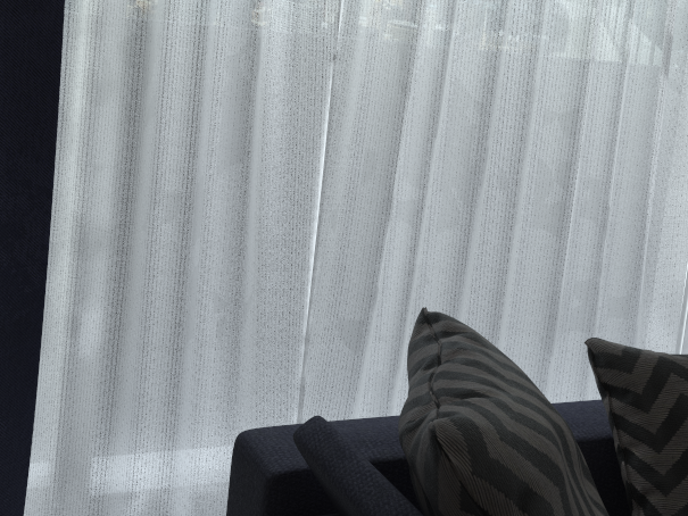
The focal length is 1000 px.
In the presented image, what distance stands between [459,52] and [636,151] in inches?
22.8

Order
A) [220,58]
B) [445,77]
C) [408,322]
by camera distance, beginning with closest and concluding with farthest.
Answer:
[220,58]
[445,77]
[408,322]

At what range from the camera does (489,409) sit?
132 cm

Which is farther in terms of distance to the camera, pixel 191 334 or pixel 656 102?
pixel 656 102

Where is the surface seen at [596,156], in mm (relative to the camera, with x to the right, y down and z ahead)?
(643, -260, 2562)

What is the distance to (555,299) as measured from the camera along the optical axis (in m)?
2.55

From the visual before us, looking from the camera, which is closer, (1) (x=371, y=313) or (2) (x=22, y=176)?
(2) (x=22, y=176)

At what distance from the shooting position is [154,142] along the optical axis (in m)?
2.08

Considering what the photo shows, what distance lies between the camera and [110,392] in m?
2.14

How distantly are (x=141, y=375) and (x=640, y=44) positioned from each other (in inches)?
58.0

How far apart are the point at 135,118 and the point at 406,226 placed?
0.71 m

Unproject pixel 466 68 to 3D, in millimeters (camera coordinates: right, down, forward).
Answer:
(290, -445, 2340)

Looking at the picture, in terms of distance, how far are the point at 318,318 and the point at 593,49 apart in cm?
92

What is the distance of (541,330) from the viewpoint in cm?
258

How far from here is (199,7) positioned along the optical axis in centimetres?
200

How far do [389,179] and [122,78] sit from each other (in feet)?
2.11

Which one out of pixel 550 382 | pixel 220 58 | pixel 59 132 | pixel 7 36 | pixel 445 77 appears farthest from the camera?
pixel 550 382

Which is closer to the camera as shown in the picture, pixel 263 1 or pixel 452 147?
pixel 263 1

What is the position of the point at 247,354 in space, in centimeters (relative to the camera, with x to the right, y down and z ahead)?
(-21, 21, 226)

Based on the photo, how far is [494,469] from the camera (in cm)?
122

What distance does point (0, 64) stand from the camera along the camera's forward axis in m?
1.83

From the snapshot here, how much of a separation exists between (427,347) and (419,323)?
9 cm

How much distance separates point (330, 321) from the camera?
2.36 metres
